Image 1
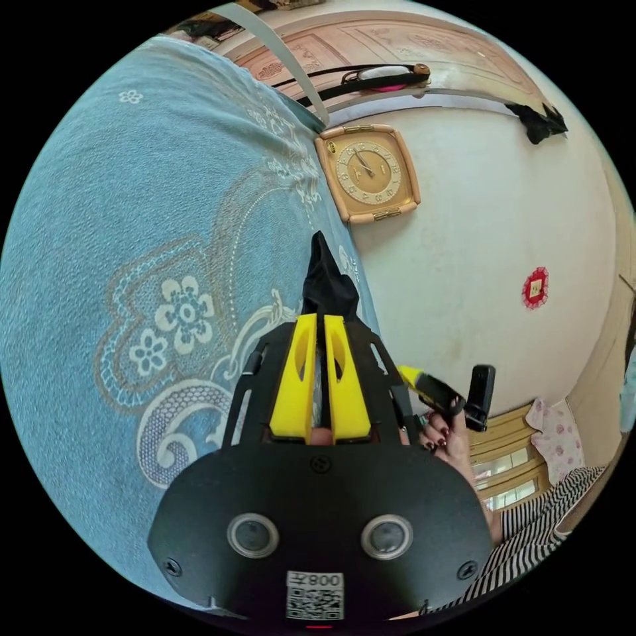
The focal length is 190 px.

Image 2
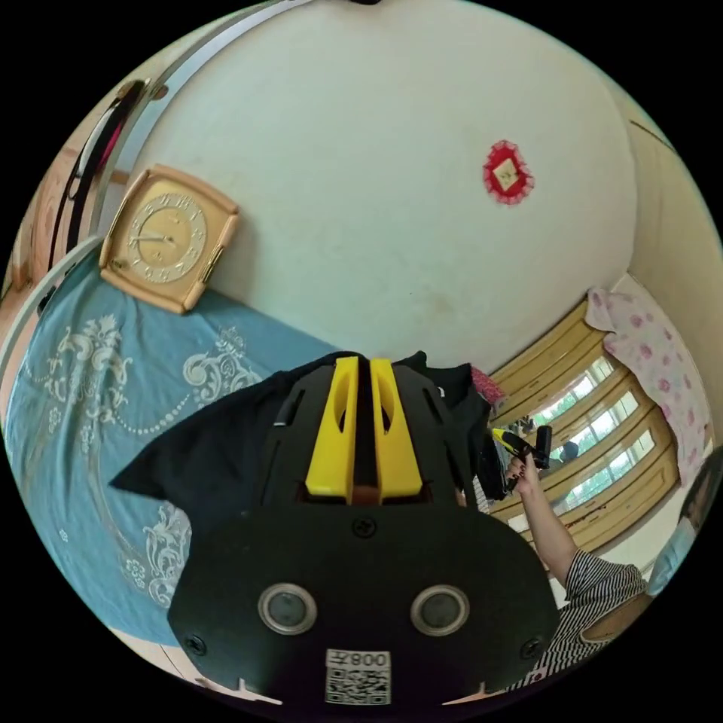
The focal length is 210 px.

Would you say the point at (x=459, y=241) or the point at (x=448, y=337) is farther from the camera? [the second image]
Comparing the point at (x=448, y=337) and the point at (x=459, y=241), the more distant object is the point at (x=448, y=337).
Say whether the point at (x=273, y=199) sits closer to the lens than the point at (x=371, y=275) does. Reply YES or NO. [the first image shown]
YES
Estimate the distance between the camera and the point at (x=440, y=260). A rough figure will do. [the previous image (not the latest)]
The point at (x=440, y=260) has a depth from the camera of 889 millimeters.
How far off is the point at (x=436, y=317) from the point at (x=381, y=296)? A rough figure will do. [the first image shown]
The segment joining the point at (x=381, y=296) and the point at (x=436, y=317) has a length of 409 millimeters.
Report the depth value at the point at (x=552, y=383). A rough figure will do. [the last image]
Measured from the camera, the point at (x=552, y=383) is 1484 millimeters away.
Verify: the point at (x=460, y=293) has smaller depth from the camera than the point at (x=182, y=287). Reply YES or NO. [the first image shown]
NO
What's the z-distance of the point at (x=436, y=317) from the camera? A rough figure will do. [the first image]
The camera is separated from the point at (x=436, y=317) by 1077 millimeters.
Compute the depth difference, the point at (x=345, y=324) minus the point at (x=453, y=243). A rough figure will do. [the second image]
The depth gap between the point at (x=453, y=243) and the farther point at (x=345, y=324) is 246 millimeters.
